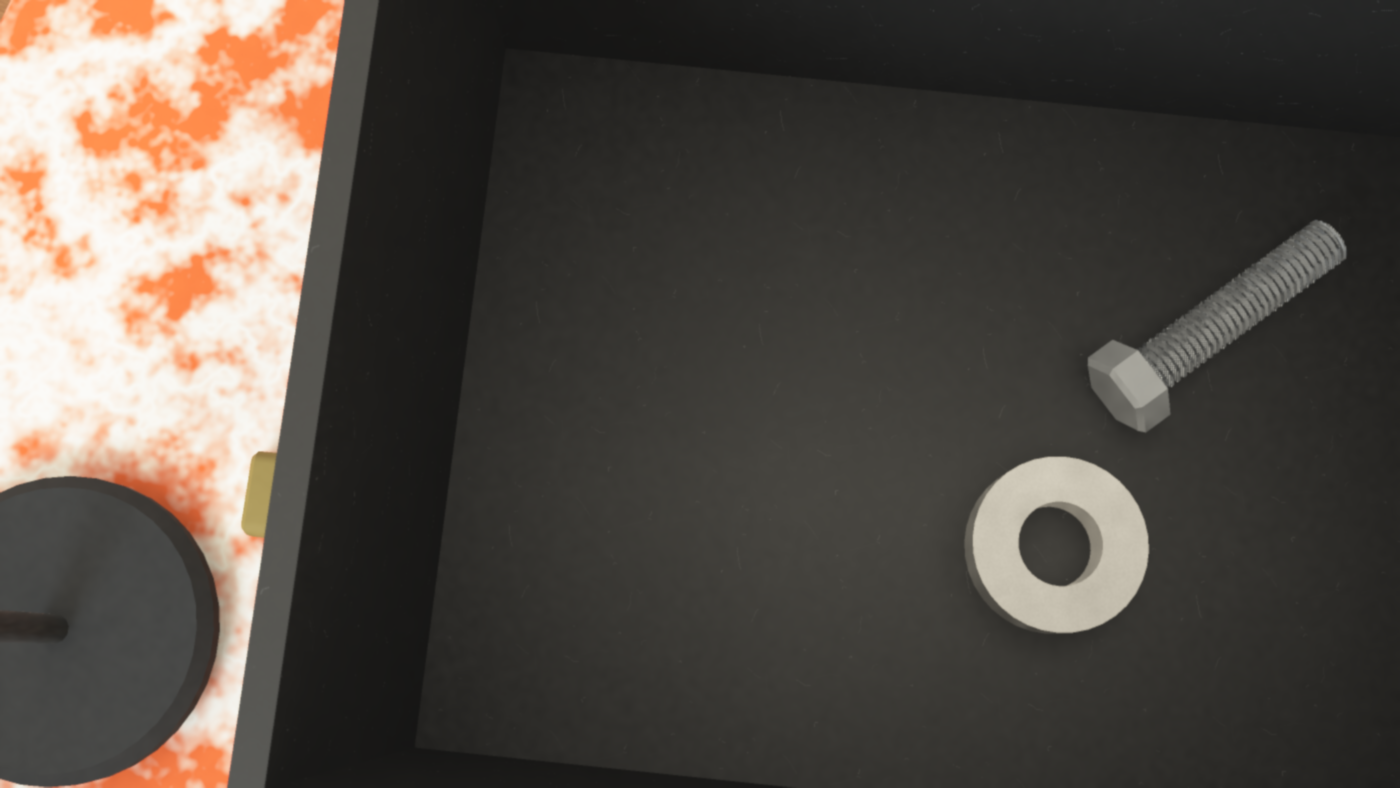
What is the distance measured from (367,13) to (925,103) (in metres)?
0.288

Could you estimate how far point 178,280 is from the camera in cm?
64.3

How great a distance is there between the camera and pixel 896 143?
65.1 cm

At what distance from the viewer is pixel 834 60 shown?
2.078ft

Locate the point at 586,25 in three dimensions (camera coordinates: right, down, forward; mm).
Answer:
(-44, -144, 624)

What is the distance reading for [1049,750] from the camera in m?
0.610

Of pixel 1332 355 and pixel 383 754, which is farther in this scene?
pixel 1332 355

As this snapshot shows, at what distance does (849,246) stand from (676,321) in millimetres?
76

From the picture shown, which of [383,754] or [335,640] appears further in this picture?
[383,754]

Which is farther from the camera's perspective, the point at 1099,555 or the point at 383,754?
the point at 1099,555

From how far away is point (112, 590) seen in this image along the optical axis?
604mm

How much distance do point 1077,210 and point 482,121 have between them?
240mm

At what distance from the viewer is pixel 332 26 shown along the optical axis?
66.1cm

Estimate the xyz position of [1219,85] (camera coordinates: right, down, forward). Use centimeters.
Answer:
(20.0, -11.9, 61.8)

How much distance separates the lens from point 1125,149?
25.61 inches

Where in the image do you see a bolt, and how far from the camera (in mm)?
(1209, 327), 614 mm

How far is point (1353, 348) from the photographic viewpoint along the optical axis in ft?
2.090

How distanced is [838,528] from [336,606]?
0.760 feet
